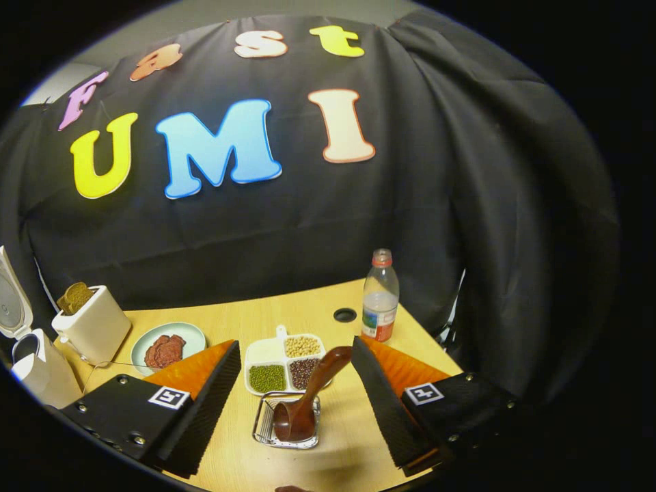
Q1. Is the camera closer to point (x=452, y=272) than to point (x=347, y=115)? Return JSON.
A1. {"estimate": false}

Q2. Out of point (x=365, y=242) and point (x=265, y=318), which one is the farther away? Return JSON.
A2. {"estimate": "point (x=365, y=242)"}

Q3. what depth is point (x=246, y=122) at
(Unit: centimetres) Return JSON.
A3. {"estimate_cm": 50.8}

Q4. How far into the scene is point (x=338, y=296), counting from the camera? (Unit: centimetres) Return JSON.
A4. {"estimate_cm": 54.1}

Q5. Give me the depth of point (x=243, y=278). (Unit: centimetres) Return JSON.
A5. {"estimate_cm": 61.5}

Q6. Between point (x=347, y=115) and point (x=243, y=278), what's the distance? (Unit: centimetres) Return JSON.
A6. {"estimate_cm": 66.6}

